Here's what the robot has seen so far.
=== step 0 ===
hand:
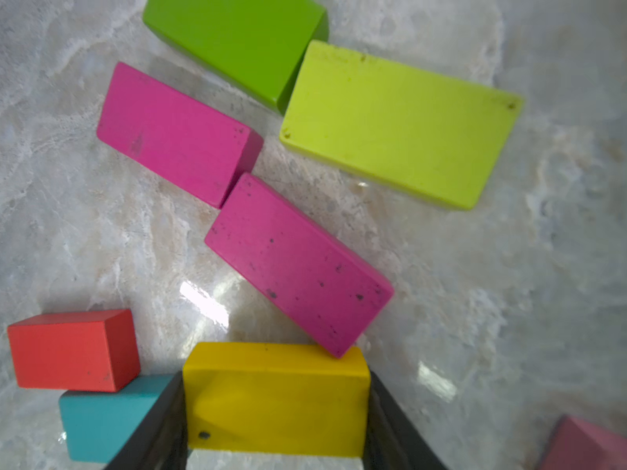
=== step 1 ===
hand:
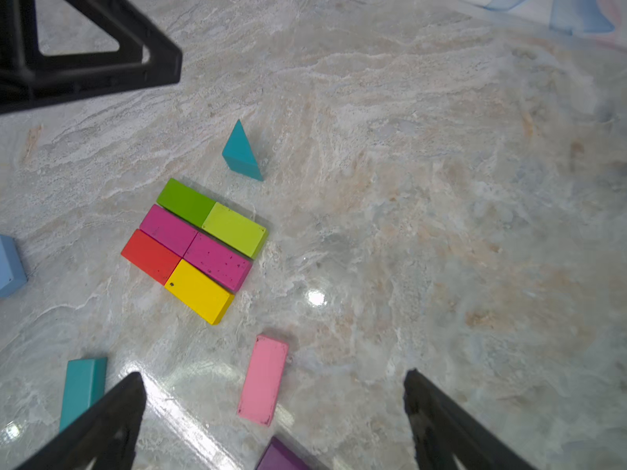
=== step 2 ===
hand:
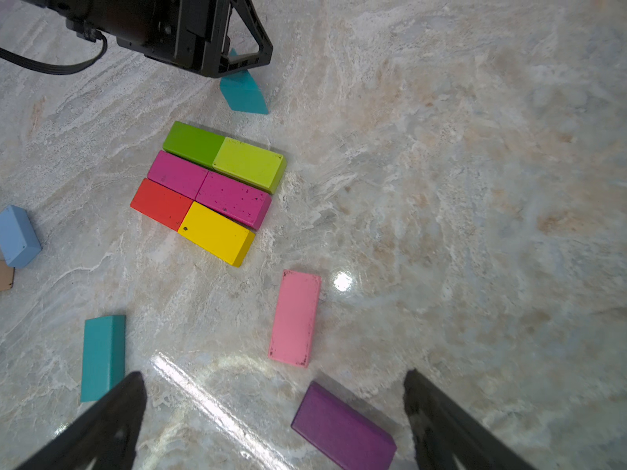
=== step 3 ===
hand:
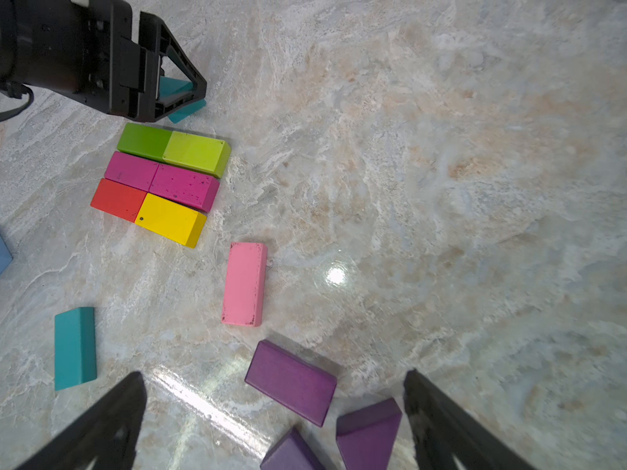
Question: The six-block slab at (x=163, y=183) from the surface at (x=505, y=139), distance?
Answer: 0.284 m or so.

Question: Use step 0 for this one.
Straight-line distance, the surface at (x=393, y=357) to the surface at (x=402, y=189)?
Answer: The distance is about 0.058 m.

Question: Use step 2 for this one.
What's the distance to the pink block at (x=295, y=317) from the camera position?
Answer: Maybe 0.189 m.

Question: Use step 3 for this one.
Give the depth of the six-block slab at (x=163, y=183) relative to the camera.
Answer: It's 0.229 m away.

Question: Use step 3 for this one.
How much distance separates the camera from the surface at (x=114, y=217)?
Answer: Depth: 0.244 m.

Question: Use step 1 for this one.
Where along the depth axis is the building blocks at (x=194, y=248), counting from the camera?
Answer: Maybe 0.247 m.

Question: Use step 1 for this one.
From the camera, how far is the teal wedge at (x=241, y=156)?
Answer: Maybe 0.259 m.

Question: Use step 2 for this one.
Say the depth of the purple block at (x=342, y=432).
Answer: It's roughly 0.171 m from the lens.

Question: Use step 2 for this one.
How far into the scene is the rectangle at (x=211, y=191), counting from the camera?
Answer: Its depth is about 0.221 m.

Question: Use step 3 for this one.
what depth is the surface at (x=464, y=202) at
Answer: Approximately 0.213 m.

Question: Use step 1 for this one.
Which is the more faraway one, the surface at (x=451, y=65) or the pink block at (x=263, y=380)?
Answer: The surface at (x=451, y=65) lies farther out.

